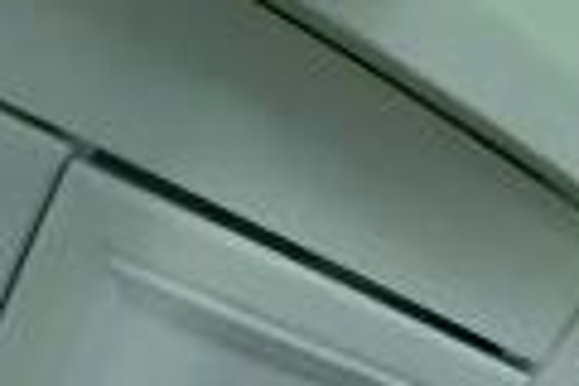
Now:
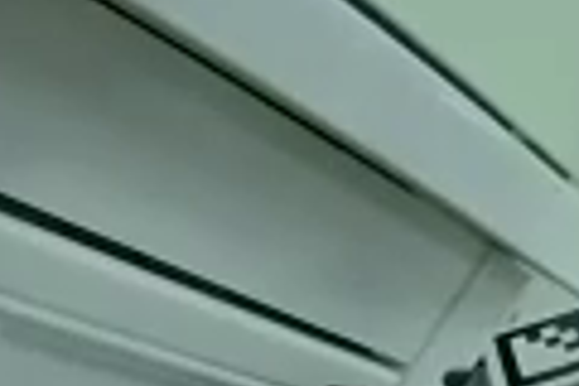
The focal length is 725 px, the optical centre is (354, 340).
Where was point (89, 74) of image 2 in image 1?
[215, 51]
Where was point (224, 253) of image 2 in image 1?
[348, 234]
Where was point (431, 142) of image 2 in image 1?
[556, 118]
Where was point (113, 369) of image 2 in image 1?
[235, 346]
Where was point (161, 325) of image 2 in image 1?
[284, 305]
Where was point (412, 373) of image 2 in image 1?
[546, 377]
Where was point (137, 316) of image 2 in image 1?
[260, 294]
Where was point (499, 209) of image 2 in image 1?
out of view
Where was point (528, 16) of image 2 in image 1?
out of view
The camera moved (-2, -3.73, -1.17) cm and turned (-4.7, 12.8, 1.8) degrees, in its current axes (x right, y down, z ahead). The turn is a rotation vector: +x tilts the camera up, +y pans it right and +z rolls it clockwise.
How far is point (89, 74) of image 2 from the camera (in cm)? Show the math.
Same point in image 1: (215, 51)
Lens distortion: too large to triangulate
Depth ~ 28.4 cm
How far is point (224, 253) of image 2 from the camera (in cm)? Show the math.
Same point in image 1: (348, 234)
Lens distortion: small
Without the rotation = (348, 234) rotated by (4.7, -12.8, -1.8) degrees = (177, 171)
Parallax in y = 171 - 253 = -82 px
Pixels from centre = 171 - 340 = -169 px
Depth = (focal length * move down - pixels from centre * move ahead) / parallax = (725 * (-3.73) - (-169) * (-1.17)) / (-82) = (-2704.25 - 197.73) / (-82) = -2901.98 / (-82) = 35.4 cm
